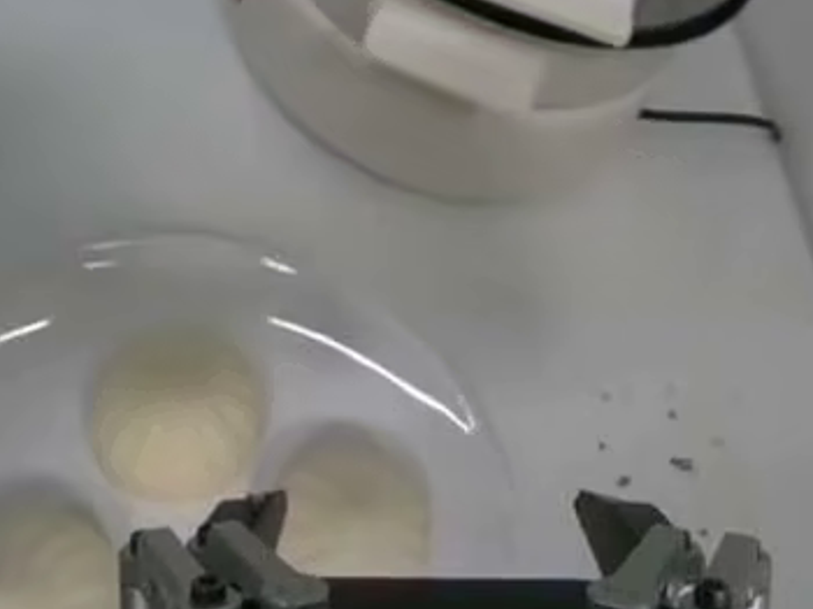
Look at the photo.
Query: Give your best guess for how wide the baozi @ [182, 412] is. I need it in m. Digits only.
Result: 0.079
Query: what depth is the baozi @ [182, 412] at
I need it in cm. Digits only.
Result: 36.6
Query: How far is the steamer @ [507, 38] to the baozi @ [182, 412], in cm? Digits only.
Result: 22.4
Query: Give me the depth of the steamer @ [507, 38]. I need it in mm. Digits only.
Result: 325
